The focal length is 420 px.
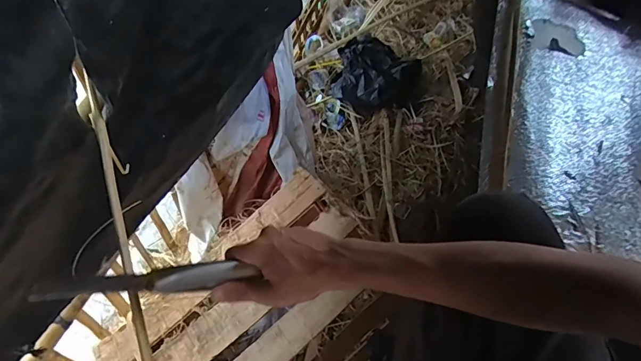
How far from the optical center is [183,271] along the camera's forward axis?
39.5cm

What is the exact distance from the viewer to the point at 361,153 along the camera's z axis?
4.604 ft

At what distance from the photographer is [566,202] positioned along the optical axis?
0.683m

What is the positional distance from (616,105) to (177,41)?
0.779 m

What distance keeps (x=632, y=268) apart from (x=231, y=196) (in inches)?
39.06

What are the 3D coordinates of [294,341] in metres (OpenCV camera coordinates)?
(-0.050, 0.306, 0.800)

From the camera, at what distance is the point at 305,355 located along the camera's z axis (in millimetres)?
1093

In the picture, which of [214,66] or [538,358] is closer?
[538,358]

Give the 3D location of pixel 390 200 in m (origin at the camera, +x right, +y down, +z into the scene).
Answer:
(0.204, 0.058, 1.224)

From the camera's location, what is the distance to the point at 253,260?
41.8cm

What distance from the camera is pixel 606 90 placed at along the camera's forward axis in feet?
2.677

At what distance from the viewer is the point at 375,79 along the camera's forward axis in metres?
1.483

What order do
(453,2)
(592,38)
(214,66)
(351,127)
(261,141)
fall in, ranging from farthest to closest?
(453,2) > (351,127) > (261,141) > (592,38) > (214,66)

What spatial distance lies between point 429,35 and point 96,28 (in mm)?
1491

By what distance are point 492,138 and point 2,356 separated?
83.7 cm

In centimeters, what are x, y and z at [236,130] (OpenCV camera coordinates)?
(-20.4, -12.2, 102.1)

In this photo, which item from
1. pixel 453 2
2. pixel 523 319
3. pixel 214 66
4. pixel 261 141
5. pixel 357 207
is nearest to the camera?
pixel 523 319

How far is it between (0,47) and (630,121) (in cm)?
92.7

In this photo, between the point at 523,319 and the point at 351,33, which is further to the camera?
the point at 351,33

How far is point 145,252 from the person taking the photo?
1.158m

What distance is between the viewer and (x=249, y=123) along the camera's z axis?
3.317ft

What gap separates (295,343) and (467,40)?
52.31 inches

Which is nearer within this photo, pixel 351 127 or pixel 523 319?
pixel 523 319
